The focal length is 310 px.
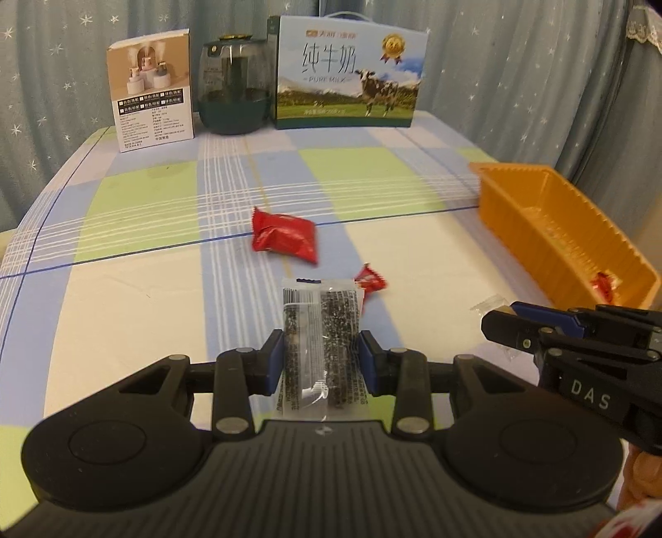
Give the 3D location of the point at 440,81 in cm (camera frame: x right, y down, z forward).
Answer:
(32.6, -50.3, 70.9)

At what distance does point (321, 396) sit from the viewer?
0.134 meters

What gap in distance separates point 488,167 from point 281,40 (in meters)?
0.356

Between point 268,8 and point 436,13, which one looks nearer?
point 268,8

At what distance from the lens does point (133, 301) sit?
0.751 feet

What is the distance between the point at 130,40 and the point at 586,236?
773 mm

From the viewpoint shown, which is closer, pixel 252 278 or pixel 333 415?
pixel 333 415

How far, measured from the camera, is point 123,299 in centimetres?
22.8

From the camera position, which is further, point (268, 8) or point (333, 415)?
point (268, 8)

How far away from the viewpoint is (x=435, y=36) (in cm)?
59.7

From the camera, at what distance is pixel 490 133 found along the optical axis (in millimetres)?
951

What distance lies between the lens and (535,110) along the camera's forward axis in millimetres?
833

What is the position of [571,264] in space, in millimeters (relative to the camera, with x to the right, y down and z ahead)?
(233, 2, 221)

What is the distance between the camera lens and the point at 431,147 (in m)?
0.508

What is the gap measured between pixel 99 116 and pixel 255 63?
1.437 ft

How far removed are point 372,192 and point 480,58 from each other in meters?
0.687

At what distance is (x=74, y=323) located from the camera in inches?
7.97

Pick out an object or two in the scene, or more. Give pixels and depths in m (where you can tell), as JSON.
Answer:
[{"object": "milk box", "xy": [352, 75], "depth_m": 0.460}, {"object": "dark seaweed-like snack packet", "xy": [321, 344], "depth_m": 0.145}, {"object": "orange tray", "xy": [513, 215], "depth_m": 0.292}, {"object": "large red packet", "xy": [286, 238], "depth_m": 0.269}, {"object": "small red candy", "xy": [370, 282]}, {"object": "counter", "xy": [145, 290], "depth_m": 0.238}]
